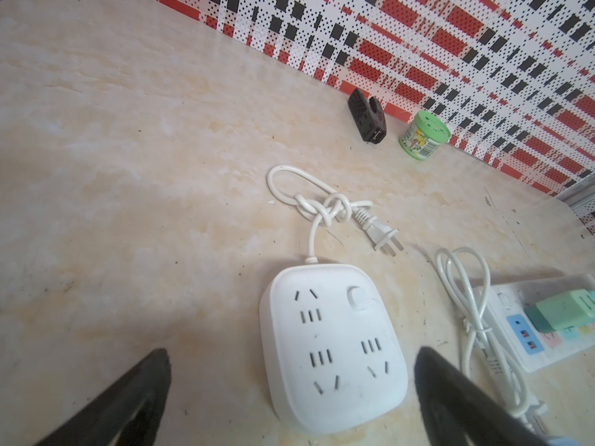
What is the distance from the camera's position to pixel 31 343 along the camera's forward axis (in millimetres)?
133

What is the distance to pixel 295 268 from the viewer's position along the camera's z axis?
192 millimetres

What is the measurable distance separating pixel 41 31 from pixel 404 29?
1.753 ft

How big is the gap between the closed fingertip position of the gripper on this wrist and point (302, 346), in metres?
0.071

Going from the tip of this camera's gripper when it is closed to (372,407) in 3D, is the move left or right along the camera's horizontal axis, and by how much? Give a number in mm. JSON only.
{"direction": "right", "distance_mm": 49}

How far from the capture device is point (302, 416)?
5.54 inches

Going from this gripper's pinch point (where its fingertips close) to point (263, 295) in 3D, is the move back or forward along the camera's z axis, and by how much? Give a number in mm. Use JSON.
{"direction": "forward", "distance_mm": 91}

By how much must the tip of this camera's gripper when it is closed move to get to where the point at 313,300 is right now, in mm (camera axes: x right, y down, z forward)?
(14, 2, 87)

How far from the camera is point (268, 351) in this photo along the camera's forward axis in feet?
0.541

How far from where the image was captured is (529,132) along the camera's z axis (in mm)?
606

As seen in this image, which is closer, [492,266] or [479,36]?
[492,266]

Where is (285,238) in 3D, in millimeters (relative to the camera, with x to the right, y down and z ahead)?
(-12, 14, 242)

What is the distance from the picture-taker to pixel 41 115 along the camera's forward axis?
0.208 metres

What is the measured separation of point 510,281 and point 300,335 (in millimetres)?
357

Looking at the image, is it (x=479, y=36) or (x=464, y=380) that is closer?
(x=464, y=380)

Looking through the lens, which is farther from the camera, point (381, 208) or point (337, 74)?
point (337, 74)

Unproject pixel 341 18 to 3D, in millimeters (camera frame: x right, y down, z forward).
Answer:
(80, -348, 454)

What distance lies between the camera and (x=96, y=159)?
20.6 centimetres

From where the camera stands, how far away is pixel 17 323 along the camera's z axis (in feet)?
0.444

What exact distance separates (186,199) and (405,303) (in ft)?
0.760

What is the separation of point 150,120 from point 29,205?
0.414 ft

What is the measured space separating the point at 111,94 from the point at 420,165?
0.454m

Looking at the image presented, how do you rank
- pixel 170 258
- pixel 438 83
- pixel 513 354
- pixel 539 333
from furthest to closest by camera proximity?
pixel 438 83
pixel 539 333
pixel 513 354
pixel 170 258

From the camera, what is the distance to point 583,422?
0.876ft

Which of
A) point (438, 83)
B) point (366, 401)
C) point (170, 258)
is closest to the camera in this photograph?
point (366, 401)

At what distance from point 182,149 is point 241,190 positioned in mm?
71

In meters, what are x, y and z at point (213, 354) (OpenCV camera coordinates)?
(-0.056, 0.081, 0.165)
